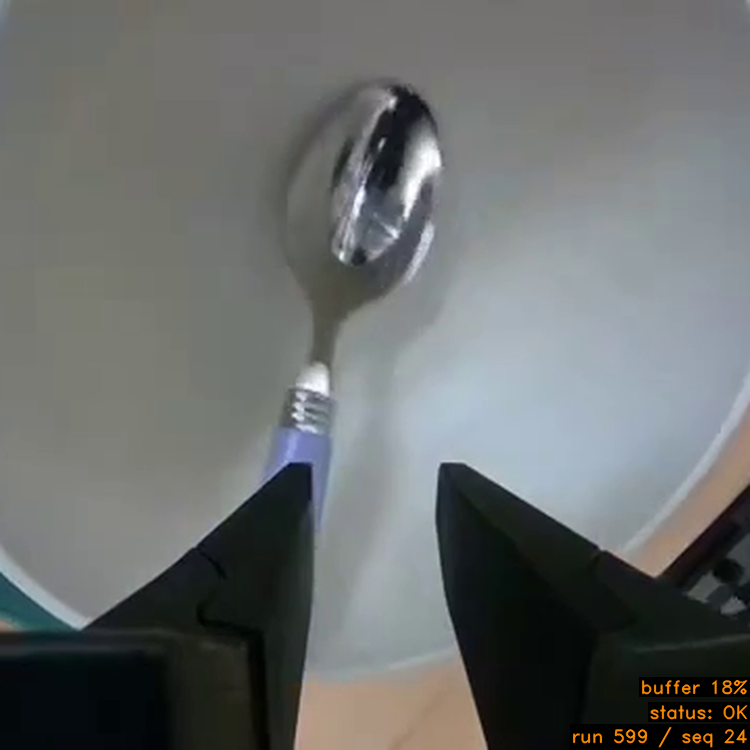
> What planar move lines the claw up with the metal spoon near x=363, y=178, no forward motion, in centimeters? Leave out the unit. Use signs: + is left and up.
[+0, +5]
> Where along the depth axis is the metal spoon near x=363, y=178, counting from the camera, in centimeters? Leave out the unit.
15
